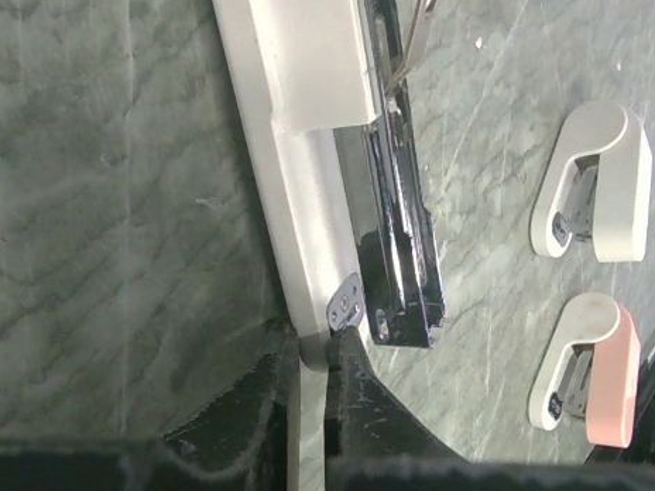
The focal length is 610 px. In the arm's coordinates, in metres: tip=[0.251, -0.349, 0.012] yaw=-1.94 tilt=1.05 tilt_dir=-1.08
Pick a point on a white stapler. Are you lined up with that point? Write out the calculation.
White stapler: pixel (586, 383)
Spot straight below the gripper: (293, 330)
Offset right in the image ≈ 0.161 m
Offset up in the image ≈ -0.053 m
Image right, in the arm's axes = (cos(yaw), sin(yaw)) = (cos(-1.94), sin(-1.94)) = (-0.361, -0.933)
Image up, in the arm's axes = (-sin(yaw), cos(yaw)) = (0.933, -0.361)
Move = offset right × image right + offset up × image up = 0.161 × (-0.361, -0.933) + (-0.053) × (0.933, -0.361) = (-0.108, -0.131) m
Goal = tip + move = (0.251, -0.349) + (-0.108, -0.131) = (0.143, -0.480) m
Distance to move = √((-0.108)² + (-0.131)²) = 0.170 m
Lined up (within 0.02 m)? 0.170 ≥ 0.02, so no
